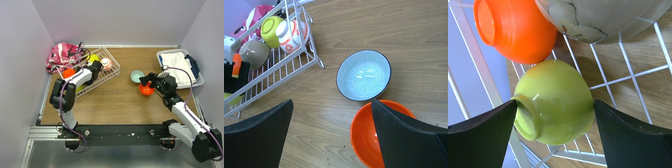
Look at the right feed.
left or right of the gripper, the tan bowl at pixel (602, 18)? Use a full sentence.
With respect to the fingers, the tan bowl at pixel (602, 18) is located on the right.

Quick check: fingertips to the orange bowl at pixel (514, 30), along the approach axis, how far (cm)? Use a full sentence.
The axial distance from the jaws to the orange bowl at pixel (514, 30) is 4.8 cm.

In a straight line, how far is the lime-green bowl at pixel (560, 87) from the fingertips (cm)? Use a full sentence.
The distance separating the lime-green bowl at pixel (560, 87) from the fingertips is 2.1 cm.

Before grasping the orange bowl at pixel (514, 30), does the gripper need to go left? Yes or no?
yes

